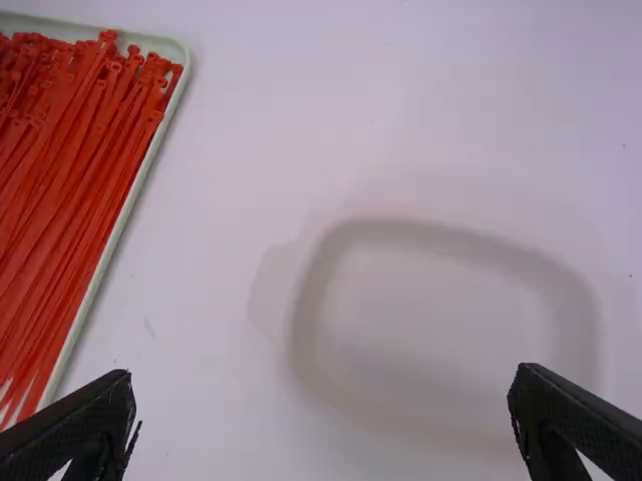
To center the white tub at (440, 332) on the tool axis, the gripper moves 8.1cm right and 10.0cm down.
